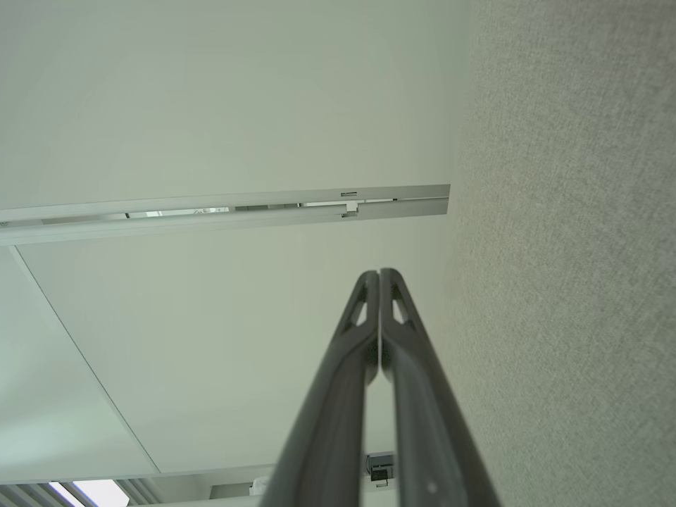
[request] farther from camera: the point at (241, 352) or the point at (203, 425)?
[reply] The point at (203, 425) is the farther one.
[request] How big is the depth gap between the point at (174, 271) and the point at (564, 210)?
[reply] That's about 69.7 centimetres.
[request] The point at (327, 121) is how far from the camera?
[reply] The point at (327, 121) sits about 69.4 centimetres away.
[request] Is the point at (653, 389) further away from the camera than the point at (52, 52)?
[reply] no
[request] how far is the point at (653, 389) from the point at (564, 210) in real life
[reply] Estimated: 9.5 centimetres.
